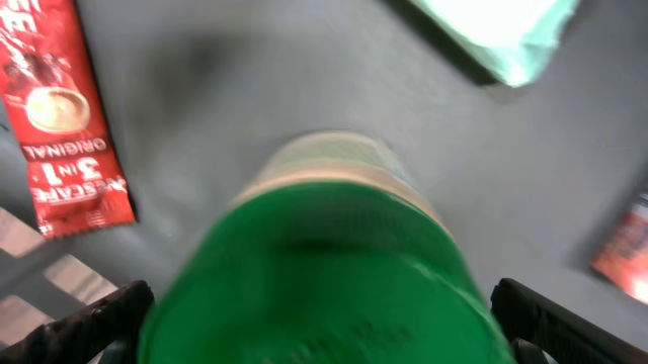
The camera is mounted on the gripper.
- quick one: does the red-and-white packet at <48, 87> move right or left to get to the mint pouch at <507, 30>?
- Right.
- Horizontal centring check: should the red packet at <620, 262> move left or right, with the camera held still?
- Left.
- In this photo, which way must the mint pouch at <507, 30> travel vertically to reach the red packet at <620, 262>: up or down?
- Down.
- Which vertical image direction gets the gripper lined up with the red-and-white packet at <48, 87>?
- Up.
